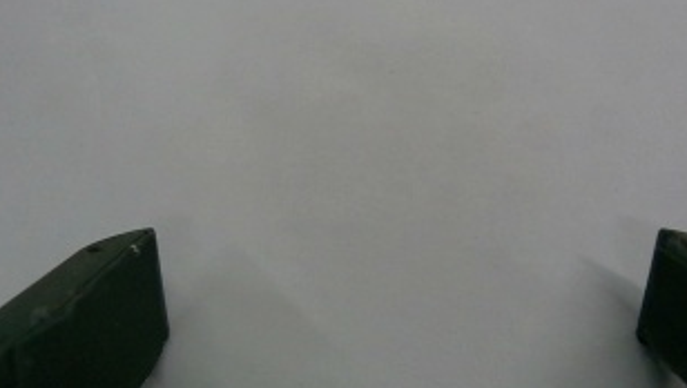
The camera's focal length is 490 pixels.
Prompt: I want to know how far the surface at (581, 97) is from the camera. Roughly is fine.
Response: 120 mm

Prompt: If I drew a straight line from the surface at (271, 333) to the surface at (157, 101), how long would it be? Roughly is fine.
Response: 66 mm

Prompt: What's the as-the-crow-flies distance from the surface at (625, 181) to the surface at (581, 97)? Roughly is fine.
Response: 25 mm

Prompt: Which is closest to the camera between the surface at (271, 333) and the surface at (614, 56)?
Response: The surface at (271, 333)

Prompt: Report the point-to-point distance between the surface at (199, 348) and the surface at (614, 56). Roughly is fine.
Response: 123 mm

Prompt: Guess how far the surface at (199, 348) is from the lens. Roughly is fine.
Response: 94 mm

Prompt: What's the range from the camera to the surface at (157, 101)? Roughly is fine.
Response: 124 mm

